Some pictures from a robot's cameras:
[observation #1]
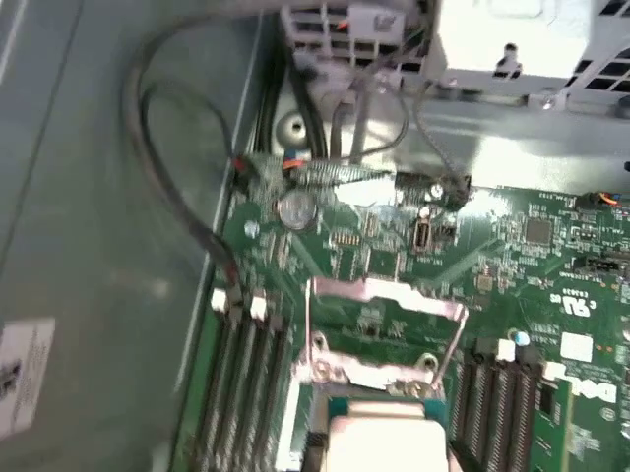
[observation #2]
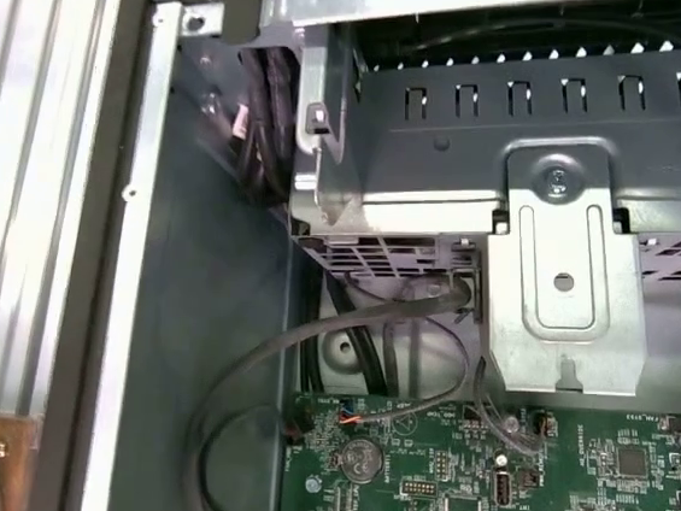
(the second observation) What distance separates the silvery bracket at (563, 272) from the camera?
14.4 centimeters.
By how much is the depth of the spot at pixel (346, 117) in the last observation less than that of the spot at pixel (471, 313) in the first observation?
5.4 centimeters.
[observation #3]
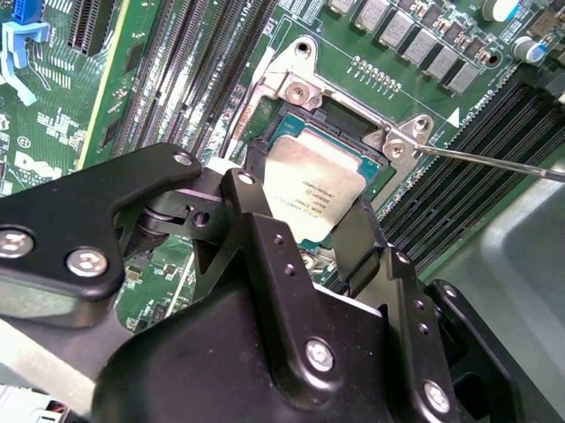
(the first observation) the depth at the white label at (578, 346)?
18.4 centimeters.
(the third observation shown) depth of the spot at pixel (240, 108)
13.5 centimeters.
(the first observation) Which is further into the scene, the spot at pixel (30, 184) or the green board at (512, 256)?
The green board at (512, 256).
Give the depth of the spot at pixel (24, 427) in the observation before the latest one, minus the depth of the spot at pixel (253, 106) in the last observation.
13.0 centimeters.
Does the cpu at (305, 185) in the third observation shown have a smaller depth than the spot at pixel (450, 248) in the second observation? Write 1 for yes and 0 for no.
1
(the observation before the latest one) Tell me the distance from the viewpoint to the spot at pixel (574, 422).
21.8 centimeters.
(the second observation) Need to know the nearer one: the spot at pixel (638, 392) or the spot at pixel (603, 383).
The spot at pixel (603, 383).
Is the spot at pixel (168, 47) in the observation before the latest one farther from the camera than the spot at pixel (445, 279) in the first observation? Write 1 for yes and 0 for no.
0
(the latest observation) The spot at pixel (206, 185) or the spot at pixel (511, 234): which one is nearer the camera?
The spot at pixel (206, 185).
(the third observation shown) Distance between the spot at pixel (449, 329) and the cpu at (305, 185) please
7.4 centimeters.
